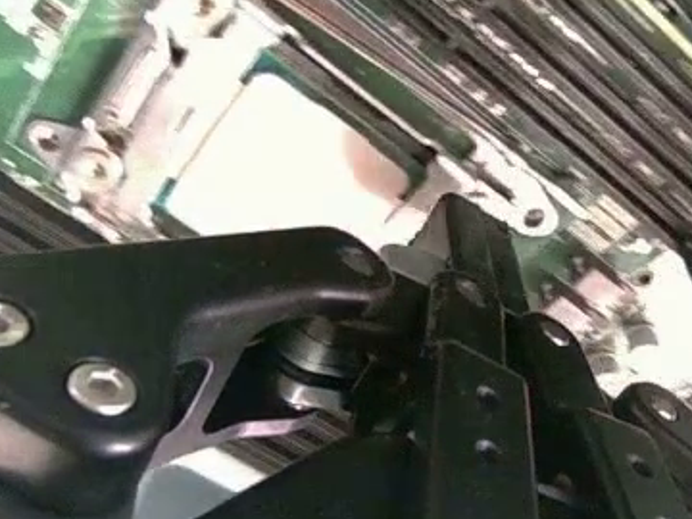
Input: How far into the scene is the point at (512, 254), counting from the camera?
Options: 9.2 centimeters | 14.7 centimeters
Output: 14.7 centimeters
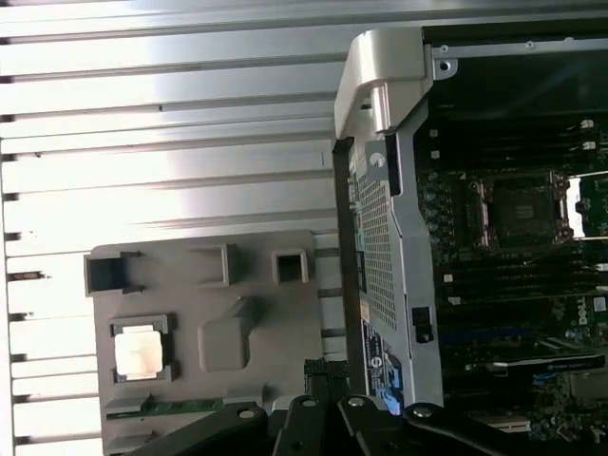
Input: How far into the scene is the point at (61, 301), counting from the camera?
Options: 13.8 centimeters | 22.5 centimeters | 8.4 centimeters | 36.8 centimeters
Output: 36.8 centimeters
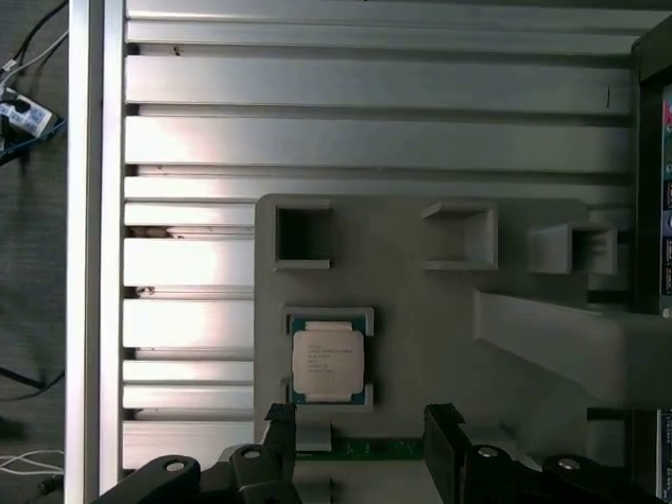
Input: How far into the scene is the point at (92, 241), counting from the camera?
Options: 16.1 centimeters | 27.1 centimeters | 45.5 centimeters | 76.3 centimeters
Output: 27.1 centimeters
